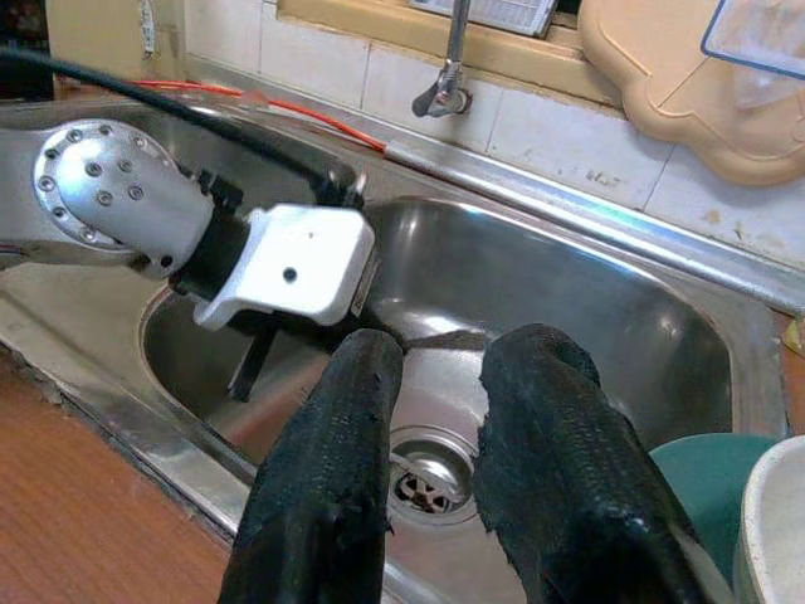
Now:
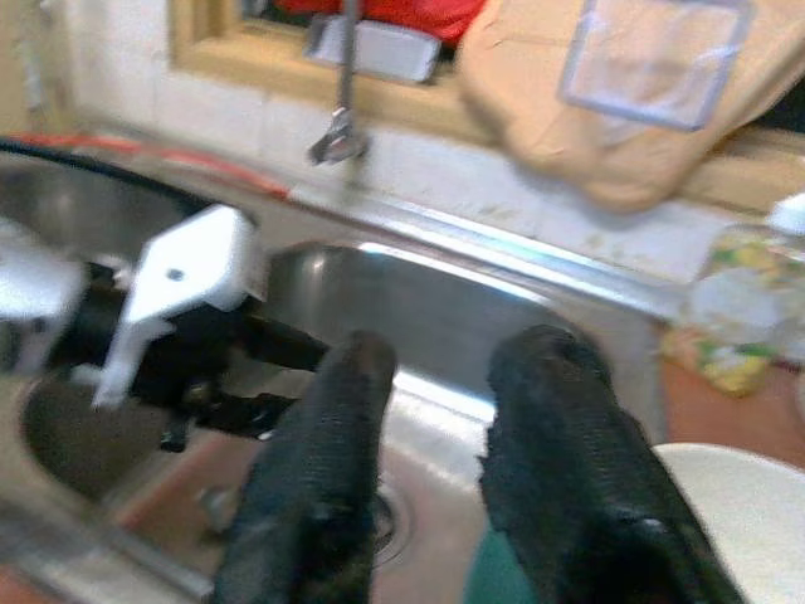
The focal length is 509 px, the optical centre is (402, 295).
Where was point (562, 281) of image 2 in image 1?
[672, 257]
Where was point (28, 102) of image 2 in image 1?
[143, 46]
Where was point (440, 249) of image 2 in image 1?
[540, 216]
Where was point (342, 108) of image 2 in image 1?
[448, 61]
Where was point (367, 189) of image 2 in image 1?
[468, 147]
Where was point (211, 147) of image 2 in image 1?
[311, 97]
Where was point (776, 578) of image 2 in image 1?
out of view
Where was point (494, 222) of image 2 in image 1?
[601, 189]
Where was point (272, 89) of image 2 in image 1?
[377, 39]
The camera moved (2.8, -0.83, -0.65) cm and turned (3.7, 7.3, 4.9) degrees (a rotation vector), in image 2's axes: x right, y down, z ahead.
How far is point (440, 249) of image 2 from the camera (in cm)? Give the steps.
Same point in image 1: (540, 216)
Lens distortion: small
Corrected for the turn = (540, 216) rotated by (-3.7, -7.3, -4.9) degrees = (466, 243)
Parallax in x = 466 - 440 = 26 px
Pixels from centre = 466 - 402 = 64 px
Depth = (focal length * move right - pixels from centre * move ahead) / parallax = (509 * 2.8 - 64 * (-0.65)) / 26 = (1425.2 - (-41.6)) / 26 = 1466.8 / 26 = 56.4 cm
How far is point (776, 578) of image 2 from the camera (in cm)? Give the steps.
Same point in image 1: out of view, so can't triangulate
Depth by eye: about 19.5 cm
